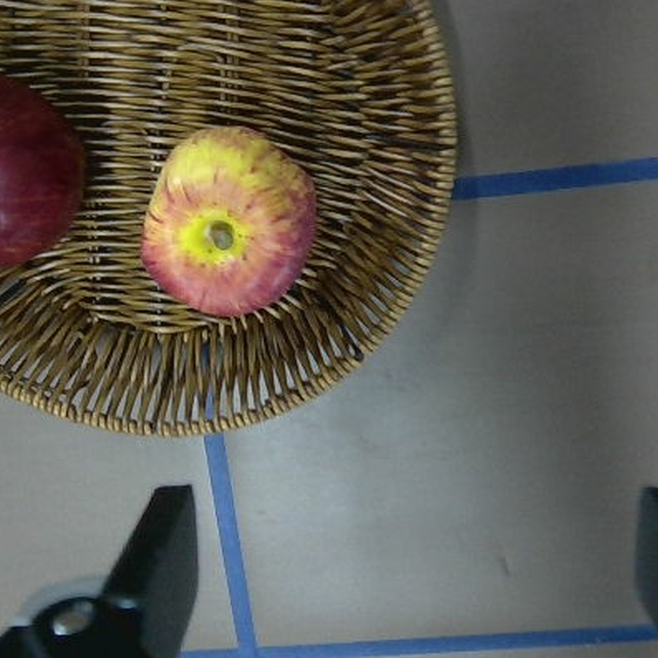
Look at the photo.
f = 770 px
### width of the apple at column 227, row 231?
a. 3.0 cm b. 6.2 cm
b

